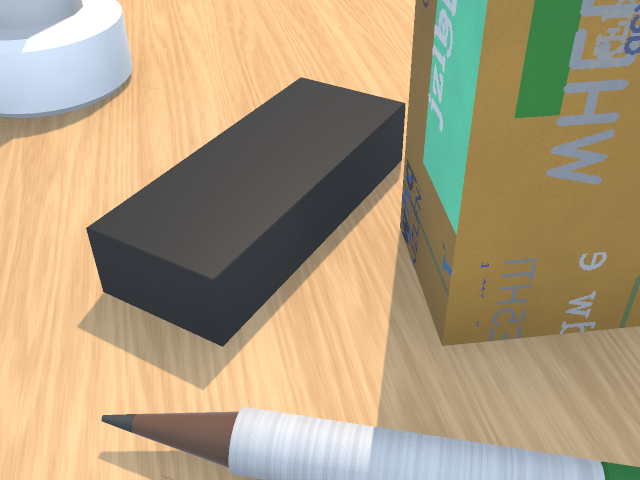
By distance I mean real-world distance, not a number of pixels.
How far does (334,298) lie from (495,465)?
0.078m

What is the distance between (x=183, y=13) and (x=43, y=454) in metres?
0.299

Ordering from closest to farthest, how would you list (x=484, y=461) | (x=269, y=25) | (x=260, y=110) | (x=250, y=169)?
(x=484, y=461) < (x=250, y=169) < (x=260, y=110) < (x=269, y=25)

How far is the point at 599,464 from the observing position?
14.9cm

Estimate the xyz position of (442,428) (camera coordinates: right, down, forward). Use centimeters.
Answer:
(3.0, 4.7, 17.4)

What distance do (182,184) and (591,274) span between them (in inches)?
4.77

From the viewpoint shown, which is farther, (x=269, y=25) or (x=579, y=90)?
(x=269, y=25)

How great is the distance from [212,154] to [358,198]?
0.053m

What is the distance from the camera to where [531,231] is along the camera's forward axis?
173 millimetres

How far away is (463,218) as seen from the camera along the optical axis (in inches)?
6.62

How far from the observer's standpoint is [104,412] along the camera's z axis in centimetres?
17.9

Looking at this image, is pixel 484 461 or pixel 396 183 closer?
pixel 484 461

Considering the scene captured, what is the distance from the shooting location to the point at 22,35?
29.0cm

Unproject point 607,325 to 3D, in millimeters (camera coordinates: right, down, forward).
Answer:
(81, 24, 198)

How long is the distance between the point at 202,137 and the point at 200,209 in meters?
0.092

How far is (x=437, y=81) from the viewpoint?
0.176 meters

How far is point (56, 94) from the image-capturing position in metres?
0.300

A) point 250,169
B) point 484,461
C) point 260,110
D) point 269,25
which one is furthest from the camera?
point 269,25

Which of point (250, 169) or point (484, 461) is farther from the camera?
point (250, 169)

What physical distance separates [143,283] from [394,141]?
11.0 centimetres

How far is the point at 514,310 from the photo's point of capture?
0.190 metres

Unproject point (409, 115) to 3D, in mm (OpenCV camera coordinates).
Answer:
(27, -37, 210)

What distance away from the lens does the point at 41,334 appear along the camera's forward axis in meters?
0.202
